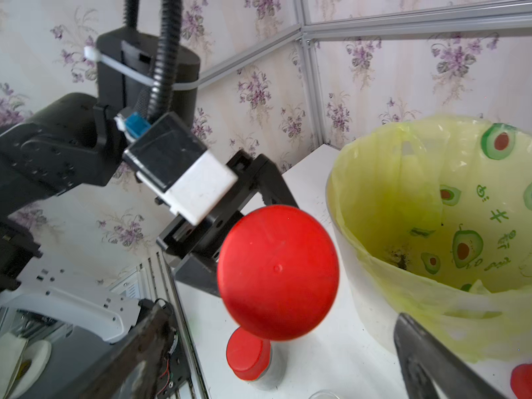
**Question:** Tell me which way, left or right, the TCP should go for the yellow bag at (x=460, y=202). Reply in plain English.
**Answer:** Right, that's it.

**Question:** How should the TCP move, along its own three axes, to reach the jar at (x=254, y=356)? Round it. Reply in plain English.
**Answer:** Using the gripper's own axes, the move from the fingertips to the jar at (x=254, y=356) is 4 centimeters left, 27 centimeters down and 15 centimeters forward.

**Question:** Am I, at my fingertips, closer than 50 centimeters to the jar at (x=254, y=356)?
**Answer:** yes

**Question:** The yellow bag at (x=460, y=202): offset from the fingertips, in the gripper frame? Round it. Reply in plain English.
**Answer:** You'd move 29 centimeters right, 8 centimeters down and 26 centimeters forward.

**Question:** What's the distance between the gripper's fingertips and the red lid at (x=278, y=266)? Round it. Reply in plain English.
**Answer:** I estimate 3 centimeters.

